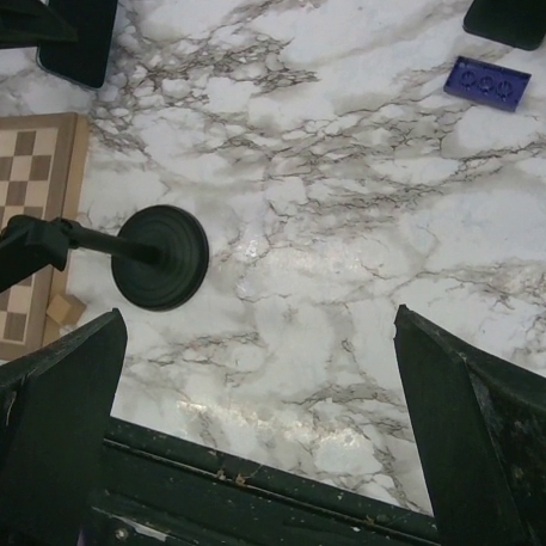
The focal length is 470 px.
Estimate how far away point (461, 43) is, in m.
0.427
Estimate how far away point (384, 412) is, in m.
0.405
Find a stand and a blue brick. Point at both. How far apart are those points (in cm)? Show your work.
Stand: at (158, 257), depth ≈ 48.5 cm
Blue brick: at (488, 83), depth ≈ 40.8 cm
Gap across the image ≈ 34.3 cm
Depth gap = 48.5 − 40.8 = 7.7 cm
Distance = √(gap across the image² + depth gap²) = √(34.3² + 7.7²) = 35.2 cm
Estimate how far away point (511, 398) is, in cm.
7.9
